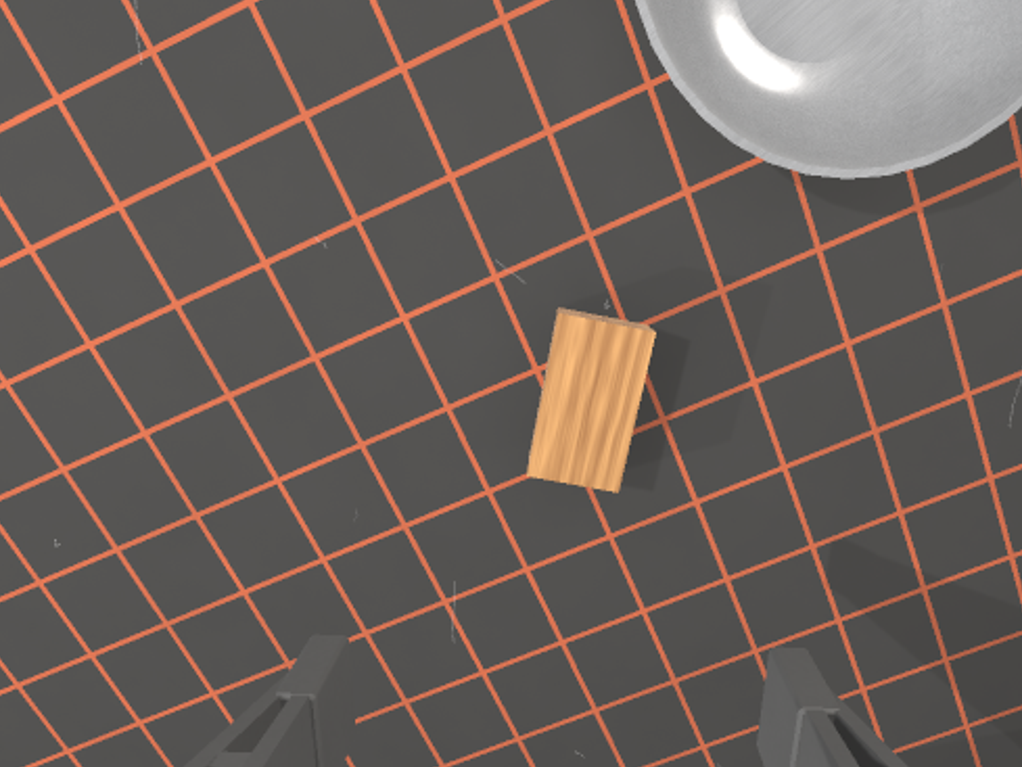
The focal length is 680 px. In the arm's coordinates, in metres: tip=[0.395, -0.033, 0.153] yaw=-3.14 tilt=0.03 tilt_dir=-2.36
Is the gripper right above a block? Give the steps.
Block: at (590, 400)
Where the gripper would land: (554, 414)
Error right in the picture ~ 0.015 m
Error up in the picture ~ 0.006 m
Picture right, in the arm's axes = (cos(yaw), sin(yaw)) = (cos(-3.14), sin(-3.14)) = (-1.000, -0.002)
Picture up, in the arm's axes = (-sin(yaw), cos(yaw)) = (0.002, -1.000)
Move = error right * picture right + error up * picture up = 0.015 * (-1.000, -0.002) + 0.006 * (0.002, -1.000) = (-0.015, -0.006) m
Target = tip + move = (0.395, -0.033) + (-0.015, -0.006) = (0.380, -0.039) m
Length of the move = sqrt((-0.015)**2 + (-0.006)**2) = 0.016 m
Lined up (within 0.02 m)? 0.016 < 0.02, so yes
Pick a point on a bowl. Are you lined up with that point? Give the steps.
Bowl: at (864, 38)
Where the gripper would land: (554, 414)
Error right in the picture ~ 0.121 m
Error up in the picture ~ 0.153 m
Picture right, in the arm's axes = (cos(yaw), sin(yaw)) = (cos(-3.14), sin(-3.14)) = (-1.000, -0.002)
Picture up, in the arm's axes = (-sin(yaw), cos(yaw)) = (0.002, -1.000)
Move = error right * picture right + error up * picture up = 0.121 * (-1.000, -0.002) + 0.153 * (0.002, -1.000) = (-0.121, -0.153) m
Target = tip + move = (0.395, -0.033) + (-0.121, -0.153) = (0.274, -0.186) m
Length of the move = sqrt((-0.121)**2 + (-0.153)**2) = 0.195 m
Lined up (within 0.02 m)? 0.195 >= 0.02, so no
